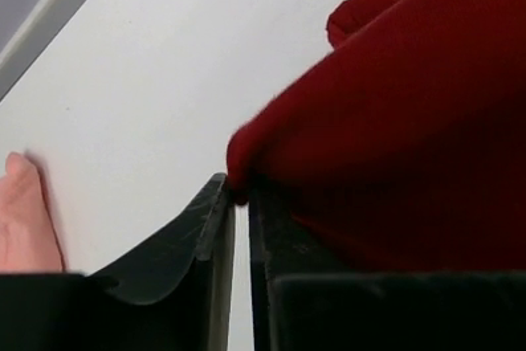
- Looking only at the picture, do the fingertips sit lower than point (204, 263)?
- No.
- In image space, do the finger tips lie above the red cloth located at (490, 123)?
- No.
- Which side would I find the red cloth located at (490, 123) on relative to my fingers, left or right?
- For the red cloth located at (490, 123), it's right.
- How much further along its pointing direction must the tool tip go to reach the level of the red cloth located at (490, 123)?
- 1 centimetre.
